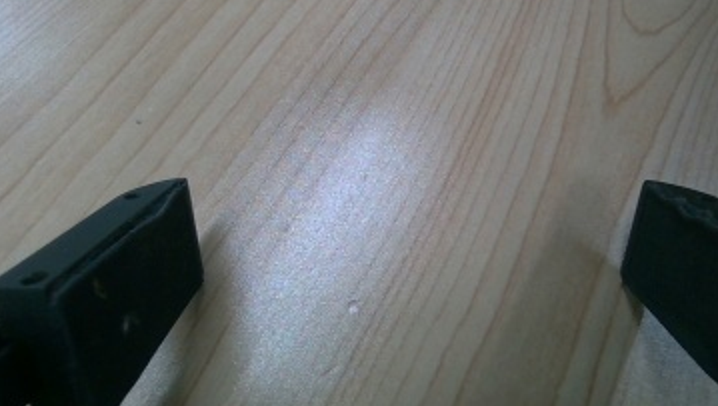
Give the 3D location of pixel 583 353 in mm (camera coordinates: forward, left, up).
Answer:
(88, -47, -32)

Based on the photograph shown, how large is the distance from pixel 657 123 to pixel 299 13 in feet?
0.337

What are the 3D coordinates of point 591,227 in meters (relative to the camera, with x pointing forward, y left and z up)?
(0.098, -0.054, -0.006)

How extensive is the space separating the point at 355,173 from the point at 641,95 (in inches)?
3.15

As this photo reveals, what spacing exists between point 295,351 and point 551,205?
6.7 centimetres

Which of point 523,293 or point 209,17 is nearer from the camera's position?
point 523,293

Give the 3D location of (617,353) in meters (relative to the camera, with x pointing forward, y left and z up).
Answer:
(0.088, -0.054, -0.032)

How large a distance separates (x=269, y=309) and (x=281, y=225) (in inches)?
0.76

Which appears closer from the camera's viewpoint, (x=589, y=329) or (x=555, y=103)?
(x=589, y=329)

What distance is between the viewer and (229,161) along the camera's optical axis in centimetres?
10.9

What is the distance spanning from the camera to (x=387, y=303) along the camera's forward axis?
0.308 ft

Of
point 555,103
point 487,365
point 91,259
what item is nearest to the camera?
point 91,259

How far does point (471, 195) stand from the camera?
103 millimetres

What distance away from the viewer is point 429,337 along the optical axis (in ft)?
0.298

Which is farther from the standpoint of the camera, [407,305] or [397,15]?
[397,15]

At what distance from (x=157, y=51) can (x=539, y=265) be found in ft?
0.376

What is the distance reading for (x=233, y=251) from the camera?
0.327 ft

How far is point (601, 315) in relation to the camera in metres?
0.091

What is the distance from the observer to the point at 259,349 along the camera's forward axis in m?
0.092

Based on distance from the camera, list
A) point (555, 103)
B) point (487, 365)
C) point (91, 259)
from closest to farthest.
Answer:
point (91, 259), point (487, 365), point (555, 103)

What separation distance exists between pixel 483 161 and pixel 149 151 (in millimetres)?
83

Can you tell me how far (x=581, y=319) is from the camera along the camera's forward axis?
9.1cm

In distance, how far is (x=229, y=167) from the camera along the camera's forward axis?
0.355 feet
